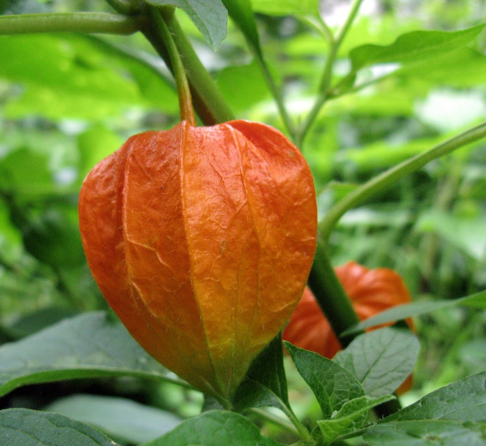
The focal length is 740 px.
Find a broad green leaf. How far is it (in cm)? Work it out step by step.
Location: (380, 359)
Opposite edges: (347, 370), (419, 346)
Apparent size = √((419 − 347)² + (370 − 346)²) = 76 px
Physical size ≈ 1.5 cm
Distance = focal length × physical size ÷ apparent size = 740 × 1.5 ÷ 76 = 14.6 cm
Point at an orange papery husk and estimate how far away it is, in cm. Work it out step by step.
Location: (201, 243)
Opposite edges: (199, 128), (207, 393)
Apparent size = √((207 − 199)² + (393 − 128)²) = 265 px
Physical size ≈ 4.8 cm
Distance = focal length × physical size ÷ apparent size = 740 × 4.8 ÷ 265 = 13.4 cm
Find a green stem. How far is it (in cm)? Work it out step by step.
Location: (175, 63)
Opposite edges: (157, 8), (193, 126)
Apparent size = √((193 − 157)² + (126 − 8)²) = 123 px
Physical size ≈ 2.4 cm
Distance = focal length × physical size ÷ apparent size = 740 × 2.4 ÷ 123 = 14.4 cm
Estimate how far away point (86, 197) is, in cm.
14.2
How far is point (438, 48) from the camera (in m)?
0.174
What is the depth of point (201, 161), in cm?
13.3
